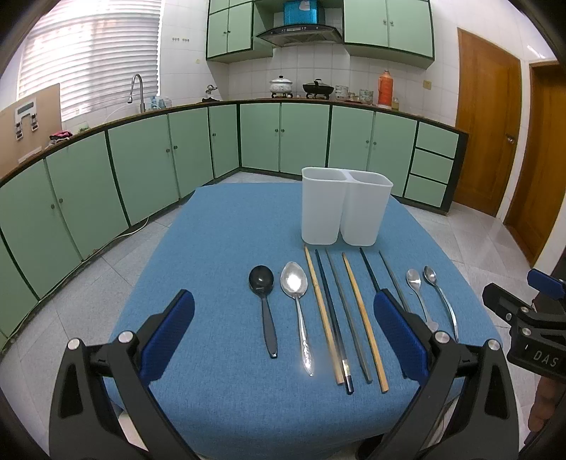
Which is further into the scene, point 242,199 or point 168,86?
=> point 168,86
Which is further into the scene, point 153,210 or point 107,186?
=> point 153,210
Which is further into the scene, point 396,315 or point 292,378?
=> point 292,378
